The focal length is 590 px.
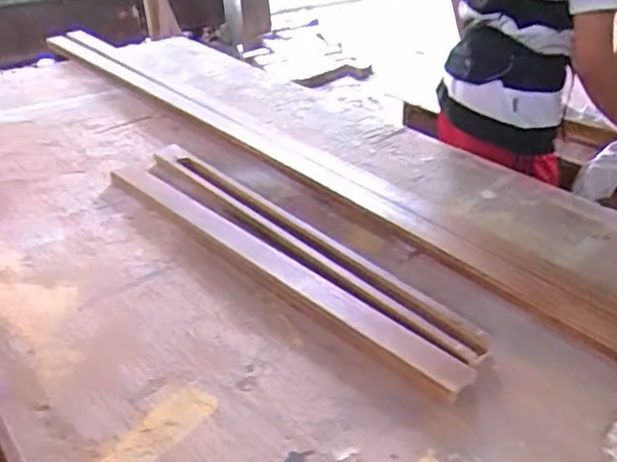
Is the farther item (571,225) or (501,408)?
(571,225)

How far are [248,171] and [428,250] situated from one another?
1.462ft

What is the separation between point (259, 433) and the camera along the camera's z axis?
77.5 cm

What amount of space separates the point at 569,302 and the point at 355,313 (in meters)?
0.356

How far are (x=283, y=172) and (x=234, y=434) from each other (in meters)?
0.637

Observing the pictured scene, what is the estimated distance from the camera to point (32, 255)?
1101 millimetres

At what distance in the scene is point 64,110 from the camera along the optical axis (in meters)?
1.582

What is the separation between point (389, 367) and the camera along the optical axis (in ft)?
2.831

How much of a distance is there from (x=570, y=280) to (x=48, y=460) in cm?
84.6

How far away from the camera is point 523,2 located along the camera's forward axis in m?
1.309

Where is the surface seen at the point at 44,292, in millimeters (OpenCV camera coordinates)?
(-455, 106, 1020)

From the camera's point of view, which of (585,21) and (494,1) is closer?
(585,21)

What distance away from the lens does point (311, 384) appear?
2.779ft

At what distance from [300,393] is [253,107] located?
119.9 cm

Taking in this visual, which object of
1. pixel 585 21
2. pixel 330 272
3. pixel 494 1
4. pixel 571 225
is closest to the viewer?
pixel 330 272

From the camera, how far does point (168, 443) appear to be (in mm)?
767

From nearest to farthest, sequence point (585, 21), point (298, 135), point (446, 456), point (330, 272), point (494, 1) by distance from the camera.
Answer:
1. point (446, 456)
2. point (330, 272)
3. point (585, 21)
4. point (494, 1)
5. point (298, 135)

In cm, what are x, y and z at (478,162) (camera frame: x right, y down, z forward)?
(40.5, -16.4, 138.8)

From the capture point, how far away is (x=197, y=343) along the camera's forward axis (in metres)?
0.922

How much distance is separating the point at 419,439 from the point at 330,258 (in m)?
0.392

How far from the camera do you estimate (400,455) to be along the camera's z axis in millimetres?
740

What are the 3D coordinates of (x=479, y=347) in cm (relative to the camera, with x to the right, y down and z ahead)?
(25.6, 17.4, 87.6)
